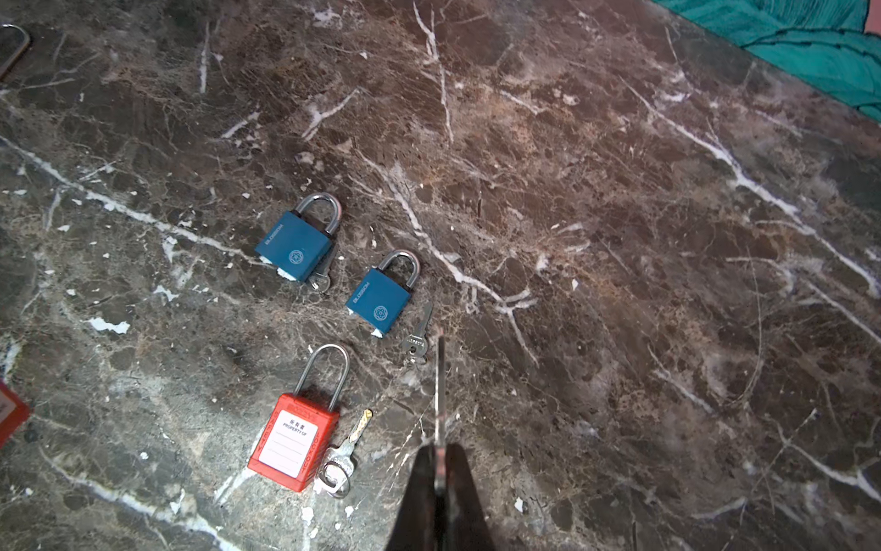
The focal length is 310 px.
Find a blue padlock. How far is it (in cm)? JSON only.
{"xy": [295, 245], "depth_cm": 24.0}
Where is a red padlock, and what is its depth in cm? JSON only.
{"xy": [301, 425], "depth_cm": 20.3}
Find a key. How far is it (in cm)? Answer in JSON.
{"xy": [414, 343], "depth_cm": 23.7}
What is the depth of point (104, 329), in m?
0.235
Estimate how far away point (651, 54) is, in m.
0.324
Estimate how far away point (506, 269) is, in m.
0.257
